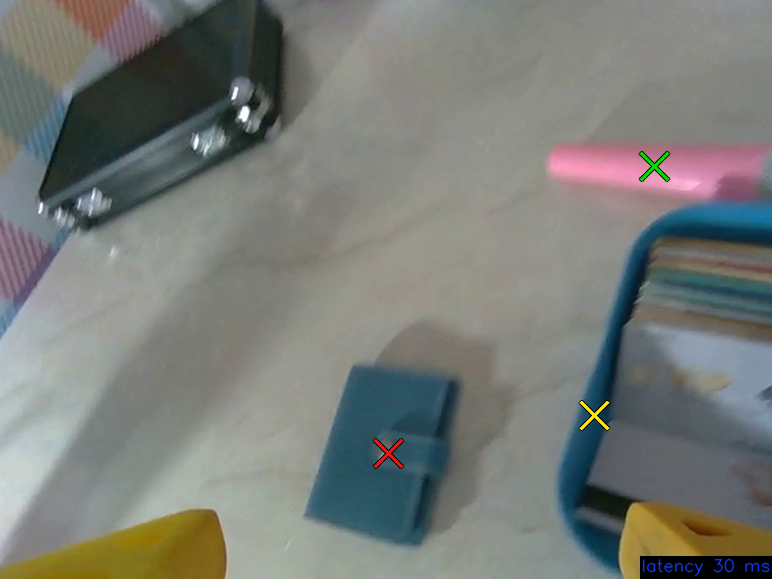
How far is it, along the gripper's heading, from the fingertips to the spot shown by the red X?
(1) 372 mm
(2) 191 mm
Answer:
2
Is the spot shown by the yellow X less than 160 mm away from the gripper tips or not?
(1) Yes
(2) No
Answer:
2
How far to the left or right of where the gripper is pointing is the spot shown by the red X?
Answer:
17 mm to the left
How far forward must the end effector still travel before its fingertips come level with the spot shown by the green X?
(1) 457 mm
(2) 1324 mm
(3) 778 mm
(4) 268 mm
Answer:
4
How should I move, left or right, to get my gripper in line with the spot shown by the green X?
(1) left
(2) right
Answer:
2
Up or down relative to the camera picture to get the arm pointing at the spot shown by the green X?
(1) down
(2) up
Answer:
2
